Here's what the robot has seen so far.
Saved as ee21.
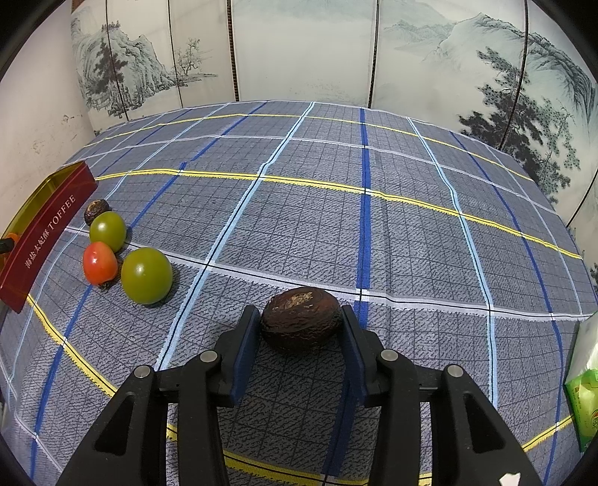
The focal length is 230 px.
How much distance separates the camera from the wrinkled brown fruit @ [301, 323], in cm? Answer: 10.0 cm
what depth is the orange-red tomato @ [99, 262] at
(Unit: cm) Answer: 12.4 cm
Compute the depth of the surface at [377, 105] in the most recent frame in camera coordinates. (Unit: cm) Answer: 64.4 cm
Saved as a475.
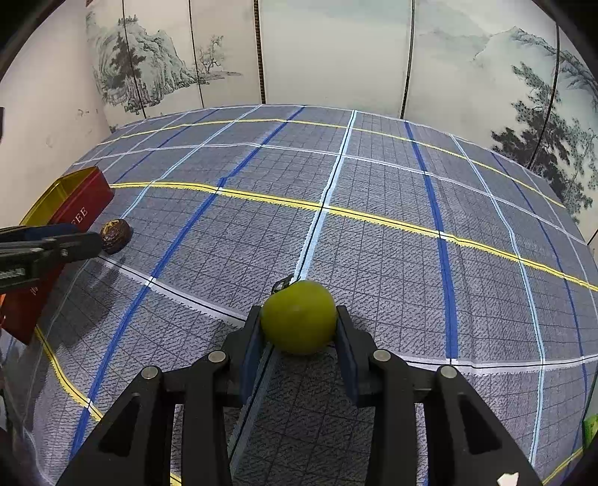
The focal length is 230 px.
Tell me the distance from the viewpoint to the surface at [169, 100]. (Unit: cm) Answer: 95.0 cm
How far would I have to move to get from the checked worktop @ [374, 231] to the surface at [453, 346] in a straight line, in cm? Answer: 10.4 cm
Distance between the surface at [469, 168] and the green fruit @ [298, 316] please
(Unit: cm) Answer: 34.5 cm
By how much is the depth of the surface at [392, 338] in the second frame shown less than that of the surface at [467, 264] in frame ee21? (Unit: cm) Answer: 3.0 cm
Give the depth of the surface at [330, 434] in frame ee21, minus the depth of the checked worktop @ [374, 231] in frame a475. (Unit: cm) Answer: -8.6 cm
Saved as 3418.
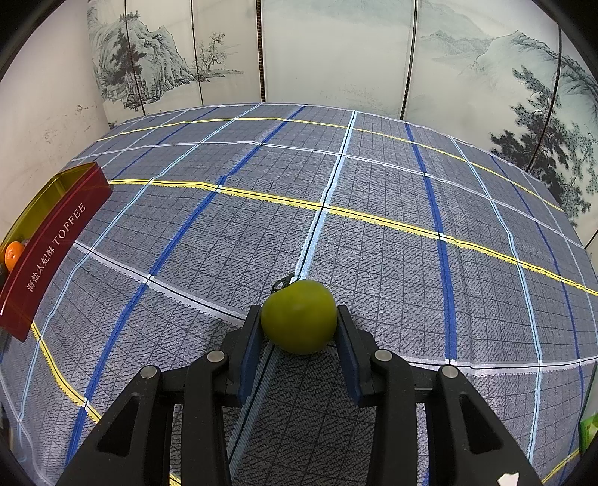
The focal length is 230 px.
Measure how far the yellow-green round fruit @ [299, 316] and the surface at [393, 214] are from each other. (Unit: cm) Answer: 13.5 cm
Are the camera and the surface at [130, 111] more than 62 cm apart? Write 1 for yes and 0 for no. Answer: 1
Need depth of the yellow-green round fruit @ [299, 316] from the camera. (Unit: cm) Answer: 9.8 cm
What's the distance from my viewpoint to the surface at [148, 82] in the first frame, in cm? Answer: 82.3 cm
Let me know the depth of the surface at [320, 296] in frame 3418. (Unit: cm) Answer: 10.3 cm
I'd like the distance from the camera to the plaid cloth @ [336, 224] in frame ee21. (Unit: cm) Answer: 17.7 cm
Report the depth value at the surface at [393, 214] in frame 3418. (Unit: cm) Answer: 18.5 cm
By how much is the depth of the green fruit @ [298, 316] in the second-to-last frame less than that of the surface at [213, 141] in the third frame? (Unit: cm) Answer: 19.6 cm
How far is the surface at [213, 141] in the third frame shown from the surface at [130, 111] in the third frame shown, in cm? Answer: 147.0 cm
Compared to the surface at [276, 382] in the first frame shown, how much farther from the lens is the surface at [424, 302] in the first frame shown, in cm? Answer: 2.6 cm
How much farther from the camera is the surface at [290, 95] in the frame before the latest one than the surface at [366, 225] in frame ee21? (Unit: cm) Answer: 50.4 cm
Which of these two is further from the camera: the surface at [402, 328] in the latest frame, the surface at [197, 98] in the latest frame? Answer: the surface at [197, 98] in the latest frame
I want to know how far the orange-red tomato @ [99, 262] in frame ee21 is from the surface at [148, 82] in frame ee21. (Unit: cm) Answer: 139.5 cm
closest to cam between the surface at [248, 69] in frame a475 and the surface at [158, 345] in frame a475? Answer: the surface at [158, 345] in frame a475
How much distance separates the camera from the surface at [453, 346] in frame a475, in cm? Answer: 10.9 cm
